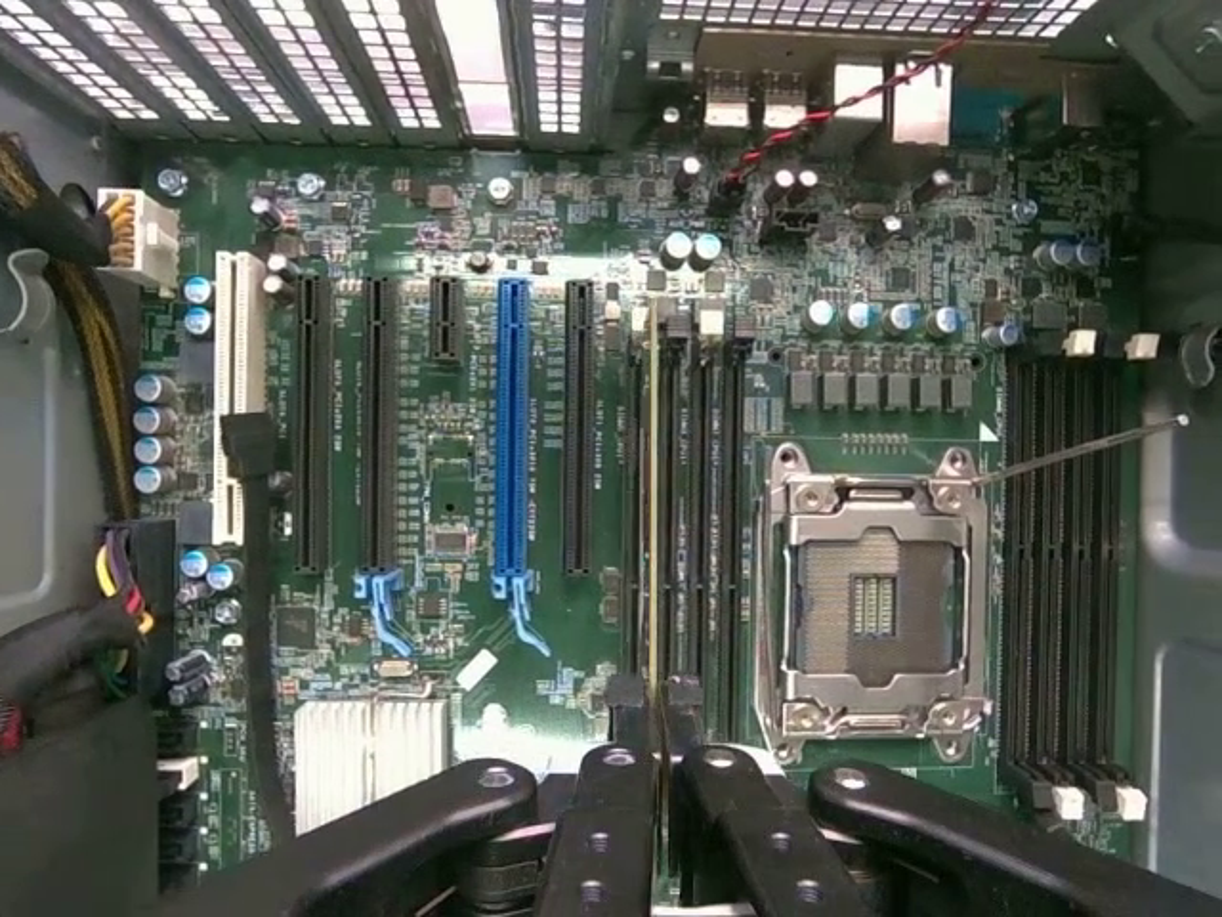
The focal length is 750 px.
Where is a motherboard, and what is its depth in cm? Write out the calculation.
Location: (621, 415)
Endpoints: (144, 507), (1133, 503)
Span in the image = sqrt((1133 - 144)**2 + (507 - 503)**2) = 989 px
True span ~ 31.7 cm
Distance from the camera = focal length * true span / span in the image = 750 * 31.7 / 989 = 24.0 cm
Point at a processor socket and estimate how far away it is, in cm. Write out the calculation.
Location: (871, 587)
Endpoints: (870, 478), (870, 736)
Span in the image = 736 - 478 = 258 px
True span ~ 8.2 cm
Distance from the camera = focal length * true span / span in the image = 750 * 8.2 / 258 = 23.8 cm
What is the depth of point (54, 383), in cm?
20.3
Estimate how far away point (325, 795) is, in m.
0.222
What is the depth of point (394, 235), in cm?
23.3
